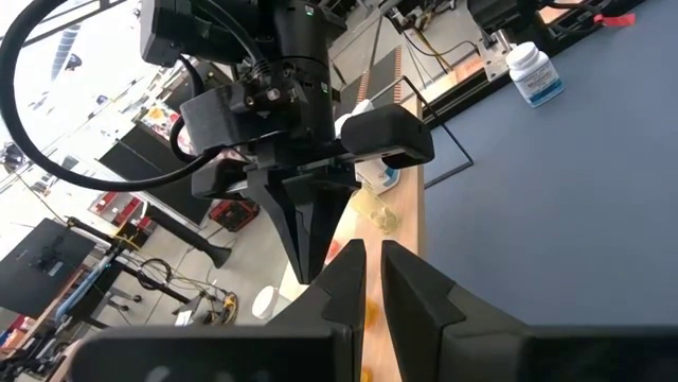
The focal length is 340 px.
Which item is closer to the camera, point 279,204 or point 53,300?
point 279,204

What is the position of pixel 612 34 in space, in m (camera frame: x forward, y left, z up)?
(0.485, -0.387, 0.228)

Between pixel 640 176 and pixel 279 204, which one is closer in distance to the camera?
pixel 279 204

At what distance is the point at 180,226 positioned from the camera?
11.882ft

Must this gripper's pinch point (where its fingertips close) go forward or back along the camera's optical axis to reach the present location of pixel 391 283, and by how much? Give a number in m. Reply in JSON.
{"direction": "back", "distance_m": 0.024}

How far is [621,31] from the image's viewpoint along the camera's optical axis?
476mm

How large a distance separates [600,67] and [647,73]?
2.67 inches

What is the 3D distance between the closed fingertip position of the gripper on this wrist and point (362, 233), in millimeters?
249

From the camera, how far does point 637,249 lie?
30.3 centimetres

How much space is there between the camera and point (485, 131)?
55.8 centimetres

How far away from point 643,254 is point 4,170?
522.8cm

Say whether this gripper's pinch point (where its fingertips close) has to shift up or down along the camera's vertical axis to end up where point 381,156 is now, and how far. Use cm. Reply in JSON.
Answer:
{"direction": "up", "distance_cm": 4.3}

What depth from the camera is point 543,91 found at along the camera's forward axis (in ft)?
1.61

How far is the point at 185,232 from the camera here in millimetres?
3630

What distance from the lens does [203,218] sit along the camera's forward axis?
14.909ft

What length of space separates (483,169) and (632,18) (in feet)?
0.93

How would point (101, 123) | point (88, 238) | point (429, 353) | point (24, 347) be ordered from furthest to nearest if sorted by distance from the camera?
point (101, 123) → point (88, 238) → point (24, 347) → point (429, 353)

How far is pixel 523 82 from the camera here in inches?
19.20

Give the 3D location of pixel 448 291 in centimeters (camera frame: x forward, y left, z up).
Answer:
(7.1, -2.2, -2.0)

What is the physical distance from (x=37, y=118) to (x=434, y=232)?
5052mm

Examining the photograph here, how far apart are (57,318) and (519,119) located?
330.2 cm

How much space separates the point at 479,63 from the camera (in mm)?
678

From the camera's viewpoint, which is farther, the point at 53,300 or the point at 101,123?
the point at 101,123

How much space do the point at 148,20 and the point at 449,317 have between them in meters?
0.23

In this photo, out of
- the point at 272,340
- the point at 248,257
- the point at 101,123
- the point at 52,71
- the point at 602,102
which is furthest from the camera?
the point at 101,123

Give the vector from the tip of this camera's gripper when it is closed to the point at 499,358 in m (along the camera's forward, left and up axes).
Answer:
(-0.070, -0.008, 0.000)

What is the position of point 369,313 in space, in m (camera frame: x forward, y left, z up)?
(0.272, -0.022, -0.095)
